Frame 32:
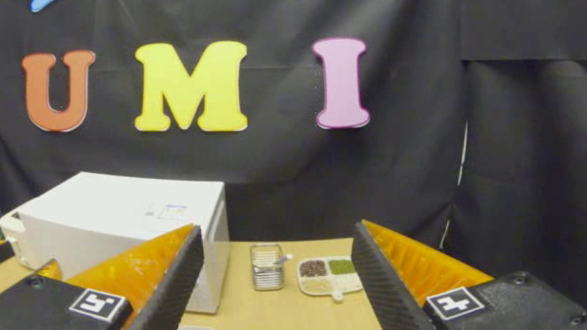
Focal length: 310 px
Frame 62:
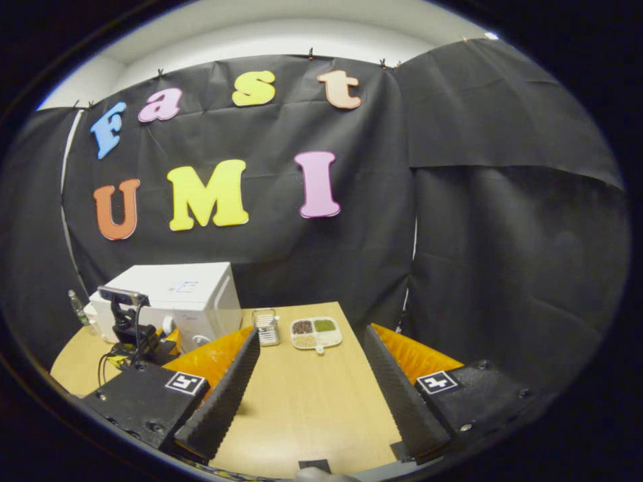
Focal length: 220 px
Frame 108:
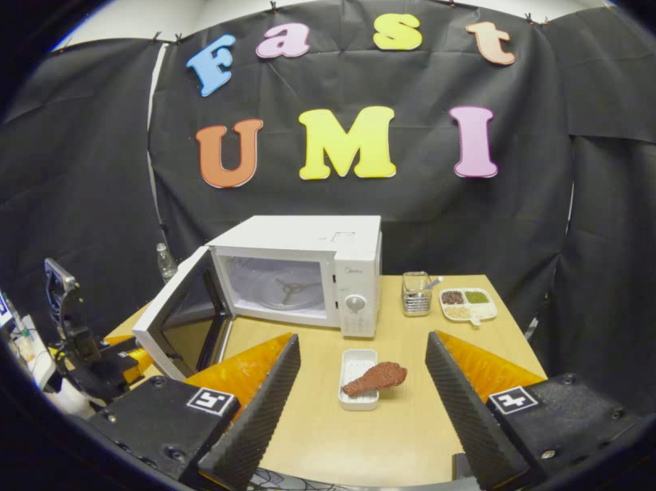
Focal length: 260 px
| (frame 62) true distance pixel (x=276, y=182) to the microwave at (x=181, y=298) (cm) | 62.8 |
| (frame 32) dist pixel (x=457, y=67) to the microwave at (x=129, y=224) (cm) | 111.4 |
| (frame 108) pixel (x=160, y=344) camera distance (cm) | 32.3 |
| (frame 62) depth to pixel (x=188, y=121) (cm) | 68.2 |
